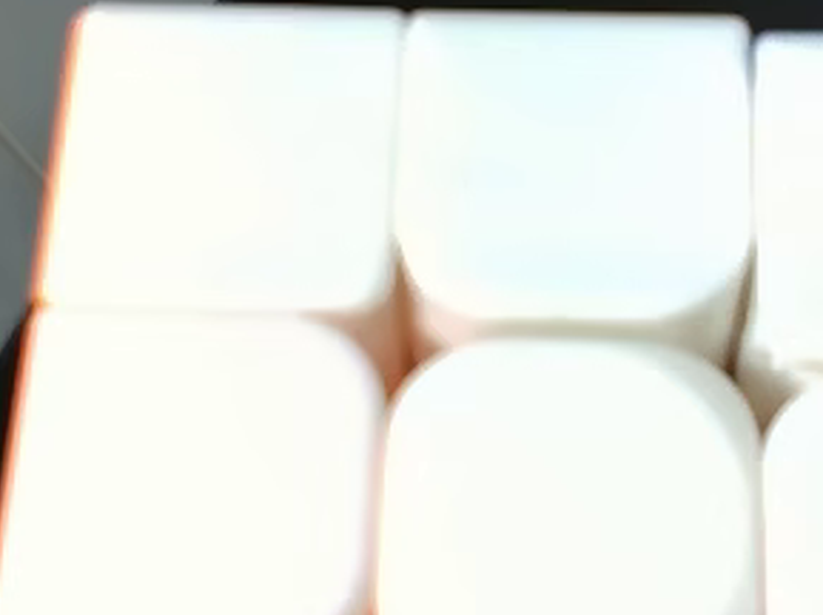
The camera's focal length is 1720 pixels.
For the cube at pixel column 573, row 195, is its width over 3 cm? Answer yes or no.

No

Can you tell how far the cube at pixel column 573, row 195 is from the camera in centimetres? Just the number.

9.0

